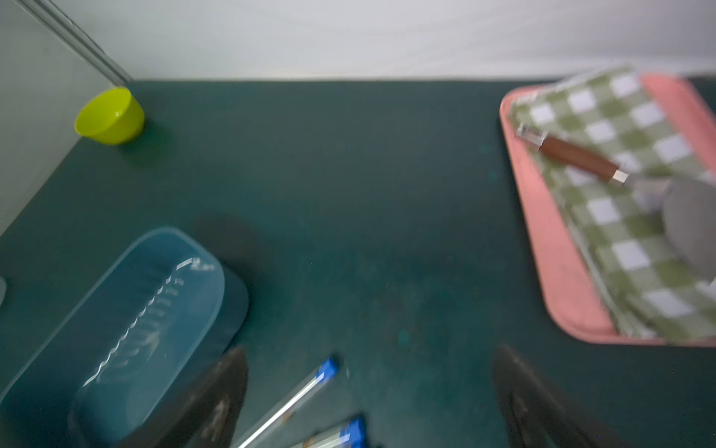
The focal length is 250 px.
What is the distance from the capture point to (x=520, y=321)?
10.23 inches

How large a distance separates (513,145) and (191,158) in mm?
536

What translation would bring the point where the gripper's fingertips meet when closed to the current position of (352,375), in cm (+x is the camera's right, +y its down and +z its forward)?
(-1.4, 10.3, 16.9)

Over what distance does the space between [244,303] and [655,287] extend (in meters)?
0.44

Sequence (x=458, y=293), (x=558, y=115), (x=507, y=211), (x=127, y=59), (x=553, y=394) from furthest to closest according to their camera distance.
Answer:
(x=127, y=59) → (x=558, y=115) → (x=507, y=211) → (x=458, y=293) → (x=553, y=394)

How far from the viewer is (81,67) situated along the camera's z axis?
0.56 meters

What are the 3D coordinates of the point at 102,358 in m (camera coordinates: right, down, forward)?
(-0.332, 0.164, 0.317)

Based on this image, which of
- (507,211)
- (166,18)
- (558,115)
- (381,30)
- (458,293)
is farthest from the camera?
(166,18)

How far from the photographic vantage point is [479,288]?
0.920ft

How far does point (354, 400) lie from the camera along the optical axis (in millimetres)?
255

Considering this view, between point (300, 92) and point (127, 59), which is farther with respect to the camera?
point (127, 59)

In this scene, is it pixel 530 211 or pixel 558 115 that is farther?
pixel 558 115

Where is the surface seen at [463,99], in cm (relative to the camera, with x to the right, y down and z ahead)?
(16.0, -18.2, 40.9)

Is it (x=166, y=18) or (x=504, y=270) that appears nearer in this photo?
(x=504, y=270)

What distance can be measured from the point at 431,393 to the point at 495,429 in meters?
0.06

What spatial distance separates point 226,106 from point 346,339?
1.605 ft

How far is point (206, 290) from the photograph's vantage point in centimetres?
33.3

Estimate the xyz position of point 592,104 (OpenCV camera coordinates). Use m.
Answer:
(0.306, -0.144, 0.339)

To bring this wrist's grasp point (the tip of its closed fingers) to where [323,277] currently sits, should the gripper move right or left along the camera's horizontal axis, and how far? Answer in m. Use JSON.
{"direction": "left", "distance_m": 0.053}

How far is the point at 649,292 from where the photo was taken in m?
0.24

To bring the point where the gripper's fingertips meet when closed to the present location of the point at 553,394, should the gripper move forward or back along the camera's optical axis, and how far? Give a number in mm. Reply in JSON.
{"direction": "back", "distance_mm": 27}

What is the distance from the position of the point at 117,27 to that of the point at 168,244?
1.633 feet

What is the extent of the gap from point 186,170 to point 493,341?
0.53 meters

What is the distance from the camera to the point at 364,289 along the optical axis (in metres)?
0.30

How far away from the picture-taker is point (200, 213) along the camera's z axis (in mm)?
399

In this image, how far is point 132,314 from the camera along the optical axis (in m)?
0.33

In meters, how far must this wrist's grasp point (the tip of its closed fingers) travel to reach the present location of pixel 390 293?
0.20
